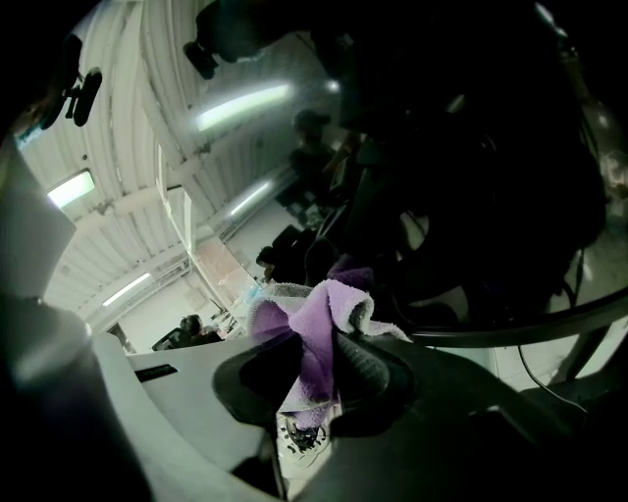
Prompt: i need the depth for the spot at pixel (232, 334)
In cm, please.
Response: 181.8 centimetres.

